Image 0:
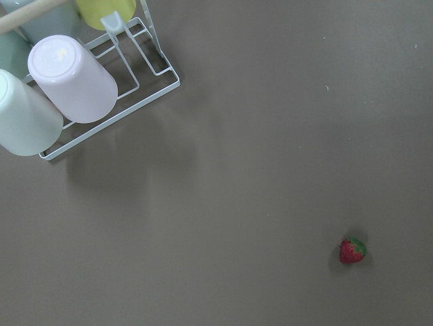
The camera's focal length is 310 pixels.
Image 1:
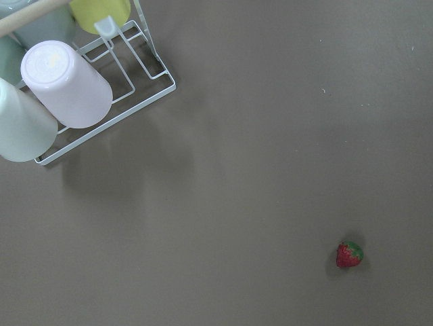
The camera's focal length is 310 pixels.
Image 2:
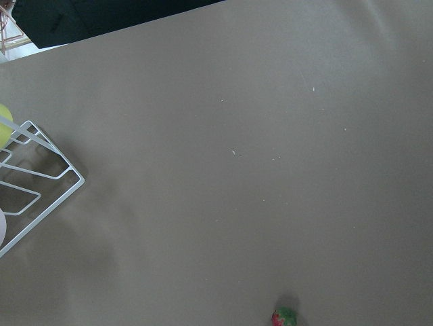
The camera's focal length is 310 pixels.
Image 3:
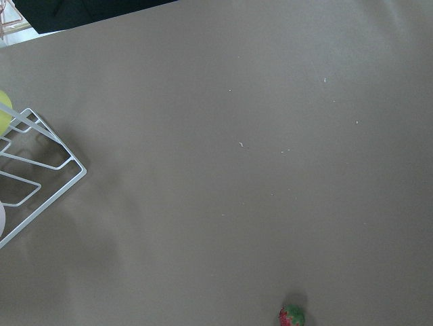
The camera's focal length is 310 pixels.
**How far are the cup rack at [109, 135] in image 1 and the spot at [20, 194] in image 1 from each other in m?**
about 0.147 m

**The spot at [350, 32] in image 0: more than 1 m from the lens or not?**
no

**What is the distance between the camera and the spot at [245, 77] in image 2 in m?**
about 0.506 m

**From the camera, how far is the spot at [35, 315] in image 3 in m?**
about 0.407 m

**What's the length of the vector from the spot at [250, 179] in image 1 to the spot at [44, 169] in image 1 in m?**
about 0.296 m

